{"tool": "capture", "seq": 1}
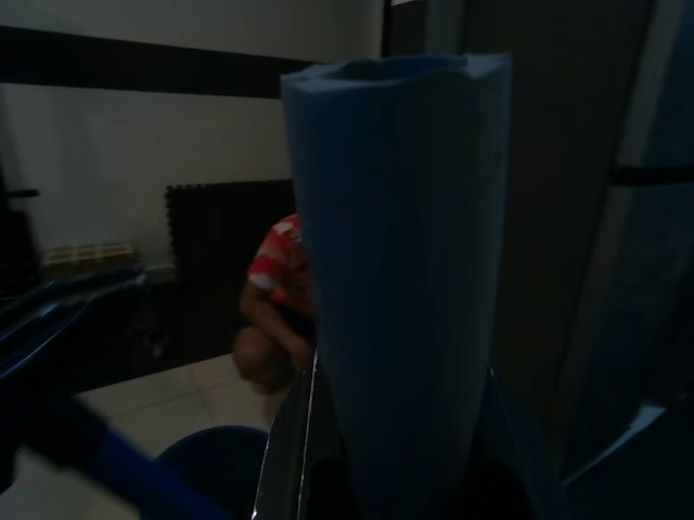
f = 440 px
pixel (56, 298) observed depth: 15.4 cm.
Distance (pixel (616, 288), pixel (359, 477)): 109.8 cm.
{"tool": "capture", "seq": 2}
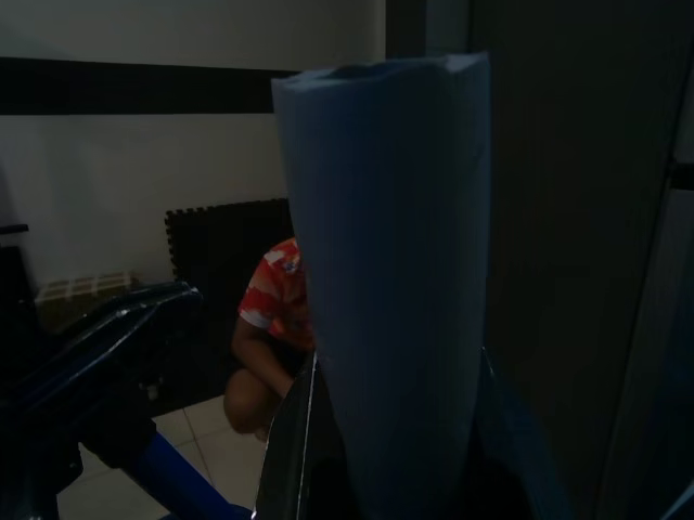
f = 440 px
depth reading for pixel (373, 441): 6.1 cm.
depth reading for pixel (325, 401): 7.0 cm.
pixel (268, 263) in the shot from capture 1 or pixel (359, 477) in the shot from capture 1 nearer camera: Pixel (359, 477) in the shot from capture 1.
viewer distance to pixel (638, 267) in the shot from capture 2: 79.7 cm.
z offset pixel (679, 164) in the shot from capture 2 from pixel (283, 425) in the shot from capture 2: 65.1 cm.
